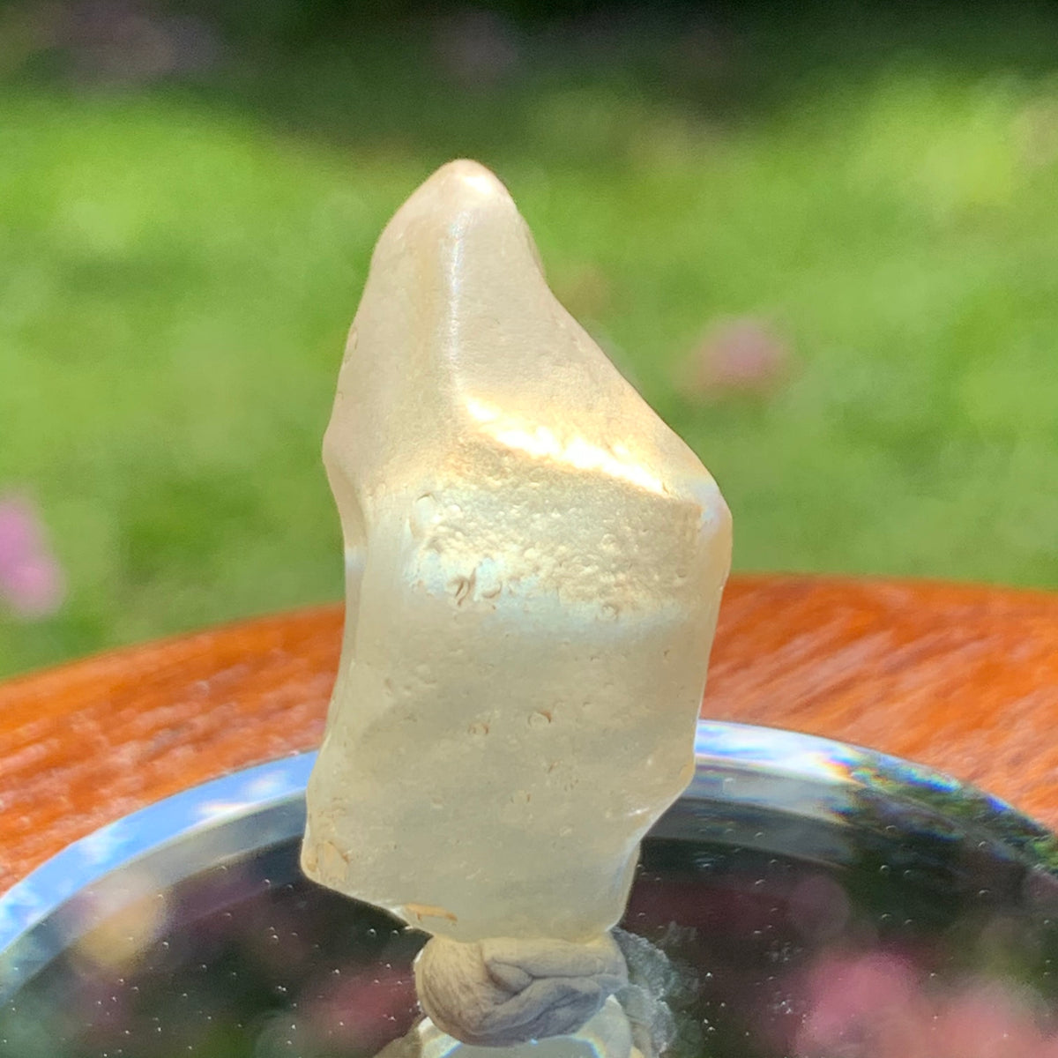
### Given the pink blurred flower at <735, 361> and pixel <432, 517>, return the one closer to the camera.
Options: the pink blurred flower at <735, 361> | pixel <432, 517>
pixel <432, 517>

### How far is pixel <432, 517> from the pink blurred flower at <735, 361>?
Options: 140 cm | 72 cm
72 cm

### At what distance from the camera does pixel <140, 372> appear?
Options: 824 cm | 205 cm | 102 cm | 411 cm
102 cm

